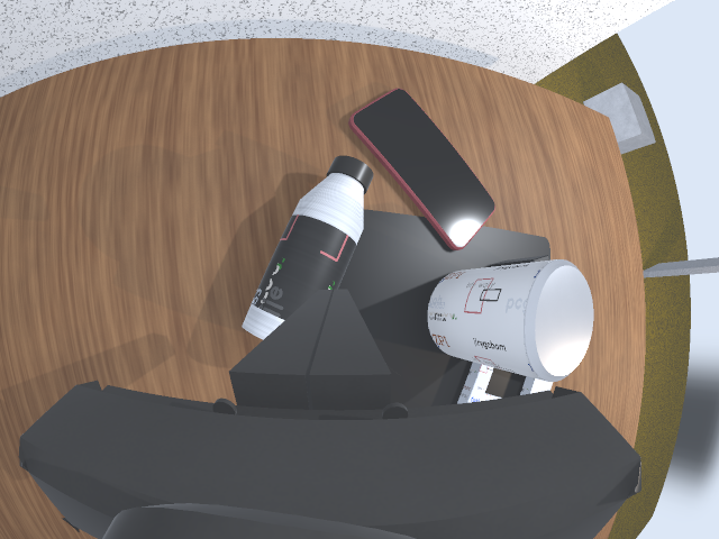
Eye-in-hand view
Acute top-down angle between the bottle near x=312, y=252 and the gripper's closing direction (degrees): 66
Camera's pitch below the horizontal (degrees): 71
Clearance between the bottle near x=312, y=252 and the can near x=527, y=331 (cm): 8
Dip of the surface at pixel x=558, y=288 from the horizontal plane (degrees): 0
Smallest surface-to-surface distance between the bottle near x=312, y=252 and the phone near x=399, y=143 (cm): 3
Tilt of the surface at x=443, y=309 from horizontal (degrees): 90
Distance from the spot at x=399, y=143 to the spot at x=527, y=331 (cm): 17
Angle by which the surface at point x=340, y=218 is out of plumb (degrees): 82
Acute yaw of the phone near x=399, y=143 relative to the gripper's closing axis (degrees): 48
